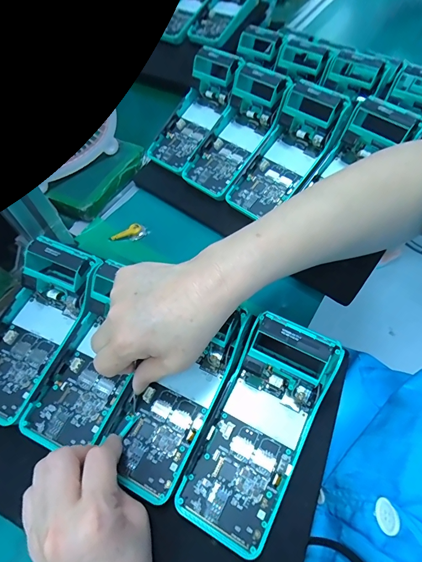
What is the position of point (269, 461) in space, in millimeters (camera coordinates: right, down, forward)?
(49, 150, 276)

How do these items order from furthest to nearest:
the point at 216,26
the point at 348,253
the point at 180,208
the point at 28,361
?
the point at 216,26 → the point at 180,208 → the point at 28,361 → the point at 348,253

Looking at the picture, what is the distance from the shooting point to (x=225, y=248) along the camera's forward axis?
26.9cm

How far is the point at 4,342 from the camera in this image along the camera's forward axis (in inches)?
13.40

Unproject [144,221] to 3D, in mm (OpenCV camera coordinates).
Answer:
(-93, -84, 468)

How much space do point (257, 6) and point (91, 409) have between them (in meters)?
0.811

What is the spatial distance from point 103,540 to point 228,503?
0.103m

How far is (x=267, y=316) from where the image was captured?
28.9 cm

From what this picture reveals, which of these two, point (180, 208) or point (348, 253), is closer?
point (348, 253)

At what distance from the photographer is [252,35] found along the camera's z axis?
1.700ft

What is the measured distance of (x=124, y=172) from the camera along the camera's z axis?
0.500 m

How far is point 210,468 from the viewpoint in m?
0.274

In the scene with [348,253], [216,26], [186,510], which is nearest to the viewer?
[186,510]

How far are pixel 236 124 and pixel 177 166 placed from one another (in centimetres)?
10.4

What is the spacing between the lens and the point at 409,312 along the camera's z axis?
3.446 feet

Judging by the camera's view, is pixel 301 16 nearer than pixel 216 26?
No

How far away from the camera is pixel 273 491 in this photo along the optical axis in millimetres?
264

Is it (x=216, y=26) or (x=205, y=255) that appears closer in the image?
(x=205, y=255)

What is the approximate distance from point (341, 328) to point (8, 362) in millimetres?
1143

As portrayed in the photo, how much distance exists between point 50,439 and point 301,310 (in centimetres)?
28.4

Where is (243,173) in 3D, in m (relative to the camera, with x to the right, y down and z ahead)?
(0.044, -0.143, 0.443)

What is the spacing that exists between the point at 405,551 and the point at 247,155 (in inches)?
16.71

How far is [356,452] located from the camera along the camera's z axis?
0.286 m
